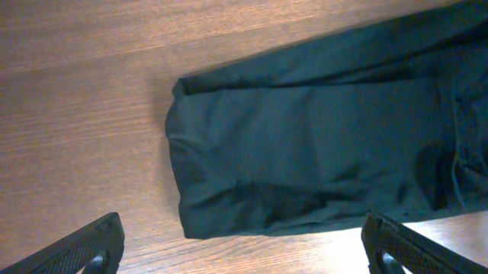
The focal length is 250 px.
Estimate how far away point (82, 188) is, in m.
0.300
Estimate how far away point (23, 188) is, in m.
0.299
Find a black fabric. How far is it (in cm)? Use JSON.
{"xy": [314, 129], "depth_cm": 28.8}
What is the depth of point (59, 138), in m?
0.302
